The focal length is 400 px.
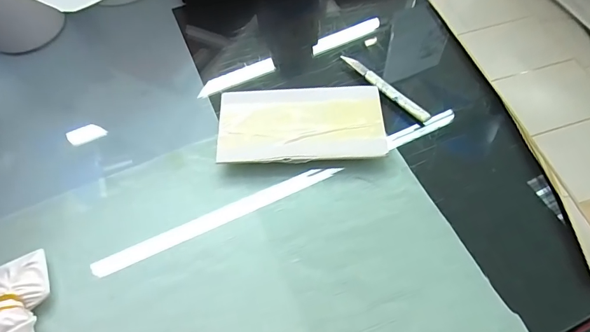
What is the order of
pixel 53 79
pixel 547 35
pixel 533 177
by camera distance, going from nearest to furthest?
pixel 533 177
pixel 547 35
pixel 53 79

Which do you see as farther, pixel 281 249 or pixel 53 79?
pixel 53 79

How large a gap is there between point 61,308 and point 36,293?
21 millimetres

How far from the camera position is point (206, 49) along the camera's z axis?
1.848 feet

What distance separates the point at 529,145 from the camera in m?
0.351

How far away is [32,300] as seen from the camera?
11.75 inches

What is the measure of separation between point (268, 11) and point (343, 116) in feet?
0.866

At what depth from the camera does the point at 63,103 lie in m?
0.486

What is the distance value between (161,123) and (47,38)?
0.528 feet

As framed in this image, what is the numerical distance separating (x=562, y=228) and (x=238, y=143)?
0.274 meters

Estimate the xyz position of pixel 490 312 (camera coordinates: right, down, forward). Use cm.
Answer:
(14.2, 10.7, 29.1)

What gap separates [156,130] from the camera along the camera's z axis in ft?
1.740

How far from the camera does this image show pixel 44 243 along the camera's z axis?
34.0cm

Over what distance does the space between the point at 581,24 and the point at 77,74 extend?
57.2cm

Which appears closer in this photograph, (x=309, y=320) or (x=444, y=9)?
(x=309, y=320)

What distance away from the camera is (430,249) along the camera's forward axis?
1.025ft

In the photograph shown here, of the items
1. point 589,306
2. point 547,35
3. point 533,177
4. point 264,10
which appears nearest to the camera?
point 589,306

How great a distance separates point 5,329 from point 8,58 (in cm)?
32.8

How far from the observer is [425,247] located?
31.3cm

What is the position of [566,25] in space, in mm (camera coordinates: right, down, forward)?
(284, -147, 419)

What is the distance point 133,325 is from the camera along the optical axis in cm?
29.8

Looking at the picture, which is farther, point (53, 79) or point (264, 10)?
point (264, 10)

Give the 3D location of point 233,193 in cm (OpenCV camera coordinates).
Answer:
(-5.5, 2.5, 35.7)
